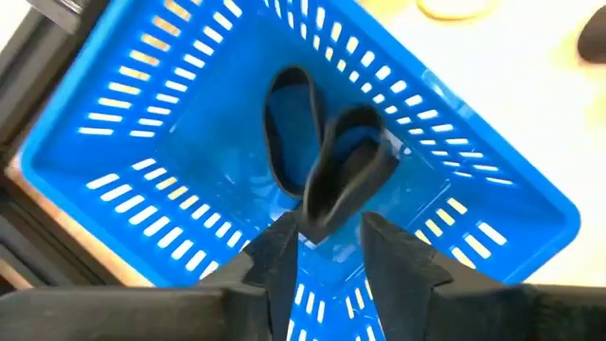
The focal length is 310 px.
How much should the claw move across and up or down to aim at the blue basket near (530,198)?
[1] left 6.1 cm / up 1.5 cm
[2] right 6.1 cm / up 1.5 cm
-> [2] right 6.1 cm / up 1.5 cm
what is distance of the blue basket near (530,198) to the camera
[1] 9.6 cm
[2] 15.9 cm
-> [1] 9.6 cm
